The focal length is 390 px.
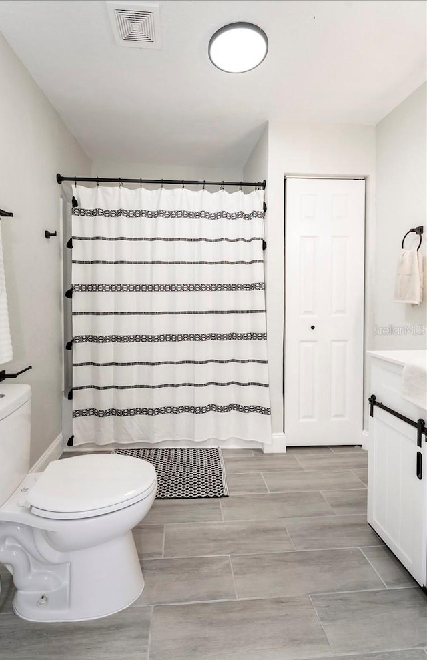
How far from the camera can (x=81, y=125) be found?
2861mm

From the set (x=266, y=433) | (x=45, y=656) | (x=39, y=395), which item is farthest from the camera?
(x=266, y=433)

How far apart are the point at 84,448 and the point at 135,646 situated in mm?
1785

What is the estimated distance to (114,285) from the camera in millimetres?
2764

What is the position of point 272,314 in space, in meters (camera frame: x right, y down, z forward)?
(0.43, -0.11, 2.87)

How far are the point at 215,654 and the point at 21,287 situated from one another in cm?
188

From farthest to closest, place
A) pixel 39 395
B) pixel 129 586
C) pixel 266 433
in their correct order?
pixel 266 433
pixel 39 395
pixel 129 586

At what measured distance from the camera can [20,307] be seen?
7.00 feet

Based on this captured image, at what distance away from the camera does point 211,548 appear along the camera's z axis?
5.88 feet

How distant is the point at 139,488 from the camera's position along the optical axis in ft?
4.65

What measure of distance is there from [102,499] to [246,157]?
3.15 metres

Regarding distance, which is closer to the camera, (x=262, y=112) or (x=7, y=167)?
(x=7, y=167)

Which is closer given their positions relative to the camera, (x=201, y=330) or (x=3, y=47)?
(x=3, y=47)

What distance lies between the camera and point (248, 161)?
3564 millimetres

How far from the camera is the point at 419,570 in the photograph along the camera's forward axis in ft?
4.80

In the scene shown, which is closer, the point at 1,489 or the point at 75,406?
the point at 1,489

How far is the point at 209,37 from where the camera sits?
74.1 inches

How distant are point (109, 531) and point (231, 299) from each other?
1.81 m

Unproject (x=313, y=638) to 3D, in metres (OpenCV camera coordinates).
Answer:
(0.33, 1.03, 1.30)

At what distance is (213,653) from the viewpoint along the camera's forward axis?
125 cm

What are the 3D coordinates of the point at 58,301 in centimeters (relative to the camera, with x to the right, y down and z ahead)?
(-109, -20, 275)

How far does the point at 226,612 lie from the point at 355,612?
47cm

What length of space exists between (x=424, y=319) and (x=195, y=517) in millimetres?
1724
